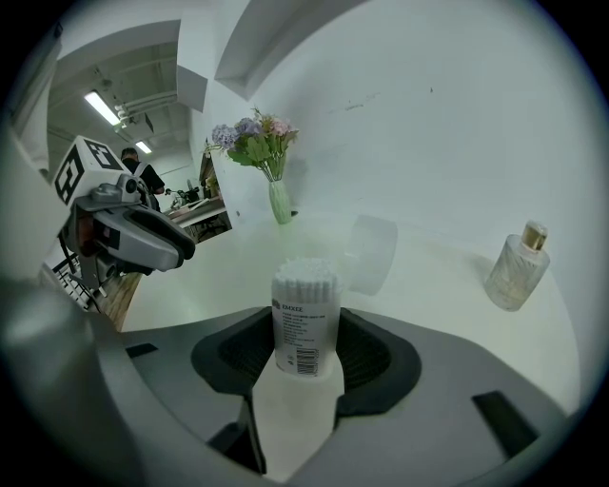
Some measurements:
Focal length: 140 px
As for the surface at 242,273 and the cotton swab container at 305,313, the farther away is the surface at 242,273.
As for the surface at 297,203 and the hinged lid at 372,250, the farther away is the surface at 297,203.
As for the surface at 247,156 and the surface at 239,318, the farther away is the surface at 247,156.
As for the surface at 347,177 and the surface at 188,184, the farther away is the surface at 188,184.
